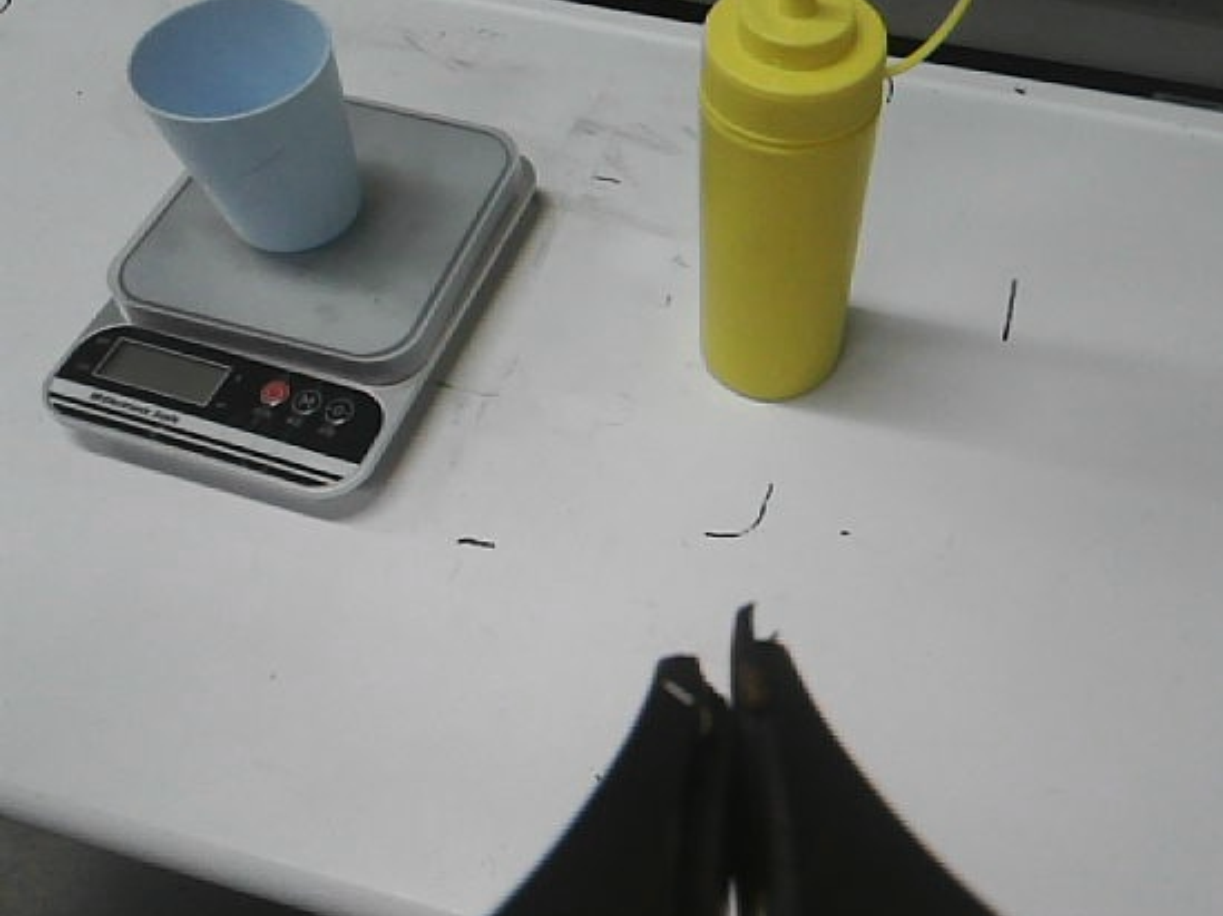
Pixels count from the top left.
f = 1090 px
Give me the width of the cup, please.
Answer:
approx. 70 millimetres
